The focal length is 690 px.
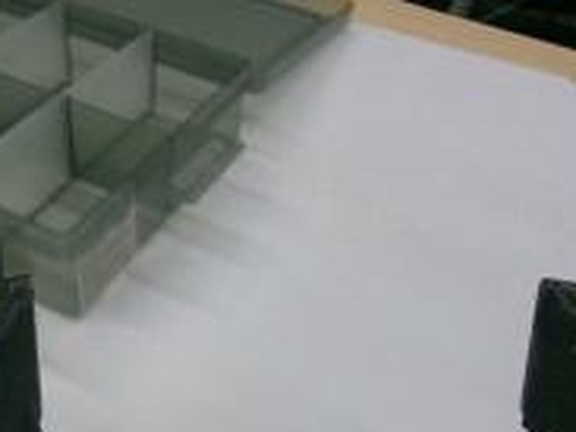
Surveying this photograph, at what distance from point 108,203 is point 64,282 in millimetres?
29

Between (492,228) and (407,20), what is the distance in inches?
9.38

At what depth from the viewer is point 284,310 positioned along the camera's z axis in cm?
24.4

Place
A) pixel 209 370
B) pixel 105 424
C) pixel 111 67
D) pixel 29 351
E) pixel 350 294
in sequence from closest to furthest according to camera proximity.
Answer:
pixel 29 351 < pixel 105 424 < pixel 209 370 < pixel 350 294 < pixel 111 67

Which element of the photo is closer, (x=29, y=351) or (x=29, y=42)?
(x=29, y=351)

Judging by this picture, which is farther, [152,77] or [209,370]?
[152,77]

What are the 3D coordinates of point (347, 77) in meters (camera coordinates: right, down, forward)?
(0.030, -0.072, 0.372)

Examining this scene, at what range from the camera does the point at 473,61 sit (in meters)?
0.400

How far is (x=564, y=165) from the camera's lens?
33.4 centimetres

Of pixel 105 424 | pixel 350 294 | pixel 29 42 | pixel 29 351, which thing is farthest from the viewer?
pixel 29 42

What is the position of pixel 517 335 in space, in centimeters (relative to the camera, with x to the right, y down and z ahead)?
(8.1, 4.3, 24.9)

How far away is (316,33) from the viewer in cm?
38.3

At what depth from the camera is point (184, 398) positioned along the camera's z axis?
0.687 feet

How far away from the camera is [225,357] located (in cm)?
22.4

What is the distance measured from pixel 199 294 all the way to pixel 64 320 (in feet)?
0.158

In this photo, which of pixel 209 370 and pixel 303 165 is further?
pixel 303 165

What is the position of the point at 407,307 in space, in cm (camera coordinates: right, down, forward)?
(4.3, 3.4, 25.3)

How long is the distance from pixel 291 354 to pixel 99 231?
76 millimetres

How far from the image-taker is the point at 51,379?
20.7cm

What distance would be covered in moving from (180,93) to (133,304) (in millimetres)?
114

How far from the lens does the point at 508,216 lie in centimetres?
30.1

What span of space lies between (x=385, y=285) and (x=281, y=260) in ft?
0.131

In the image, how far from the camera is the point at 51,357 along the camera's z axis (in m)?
0.213
